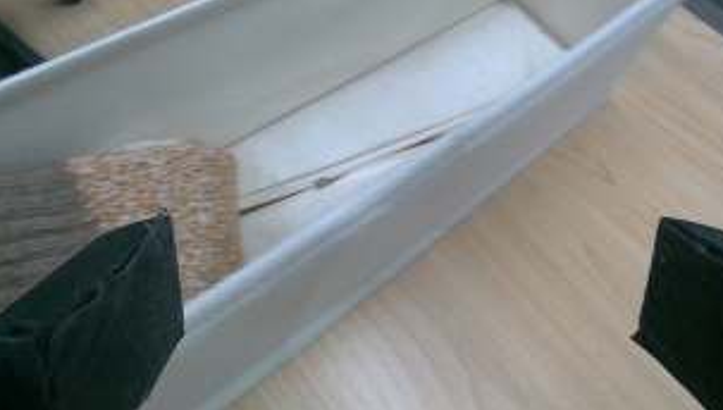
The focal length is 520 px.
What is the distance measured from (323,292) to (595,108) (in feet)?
0.76

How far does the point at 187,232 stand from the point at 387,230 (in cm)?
7.4

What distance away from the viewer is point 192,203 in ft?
0.65

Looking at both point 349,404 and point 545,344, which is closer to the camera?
point 349,404

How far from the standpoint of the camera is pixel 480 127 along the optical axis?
185mm

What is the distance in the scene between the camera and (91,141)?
0.21m

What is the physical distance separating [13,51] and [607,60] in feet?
0.89

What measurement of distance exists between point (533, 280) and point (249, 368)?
15.0 centimetres

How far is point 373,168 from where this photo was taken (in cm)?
27.6

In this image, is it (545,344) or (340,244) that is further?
(545,344)

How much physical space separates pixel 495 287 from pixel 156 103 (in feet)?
0.60

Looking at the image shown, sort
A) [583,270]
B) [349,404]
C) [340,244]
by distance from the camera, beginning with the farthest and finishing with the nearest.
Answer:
[583,270] > [349,404] > [340,244]

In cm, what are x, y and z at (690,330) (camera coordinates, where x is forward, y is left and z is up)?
(8.1, -5.2, -2.0)

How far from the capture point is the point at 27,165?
194 mm

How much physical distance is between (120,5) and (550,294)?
0.31 meters

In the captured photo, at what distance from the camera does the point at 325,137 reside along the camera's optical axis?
28.4 cm

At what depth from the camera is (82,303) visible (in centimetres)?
6.4

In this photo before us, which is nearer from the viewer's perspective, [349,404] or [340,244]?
[340,244]

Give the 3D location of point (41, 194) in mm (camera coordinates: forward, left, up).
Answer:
(179, 110, 4)

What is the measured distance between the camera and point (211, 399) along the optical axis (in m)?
0.22

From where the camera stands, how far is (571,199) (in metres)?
0.30

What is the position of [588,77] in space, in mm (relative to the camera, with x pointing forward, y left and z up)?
(238, -105, 59)

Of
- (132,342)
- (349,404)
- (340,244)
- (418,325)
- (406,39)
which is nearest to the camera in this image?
(132,342)
